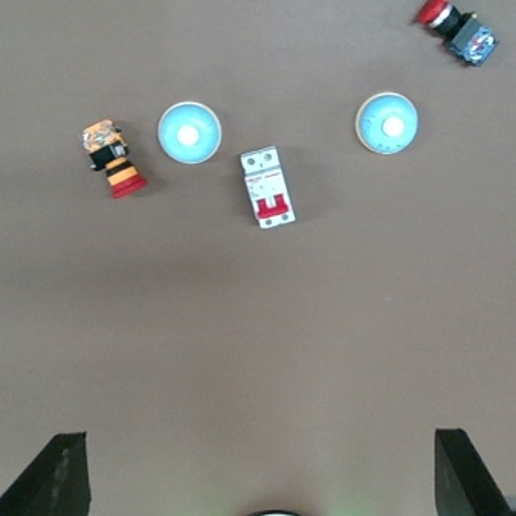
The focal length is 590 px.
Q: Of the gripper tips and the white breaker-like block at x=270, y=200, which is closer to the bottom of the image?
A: The gripper tips are nearer the bottom of the image than the white breaker-like block at x=270, y=200.
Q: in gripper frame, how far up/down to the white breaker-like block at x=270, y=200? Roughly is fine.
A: Move 4 cm up.
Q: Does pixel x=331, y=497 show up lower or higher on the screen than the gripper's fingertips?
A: In the image, pixel x=331, y=497 appears lower than the gripper's fingertips.
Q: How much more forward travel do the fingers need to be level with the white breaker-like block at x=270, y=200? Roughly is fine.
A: Looks like 42 cm.
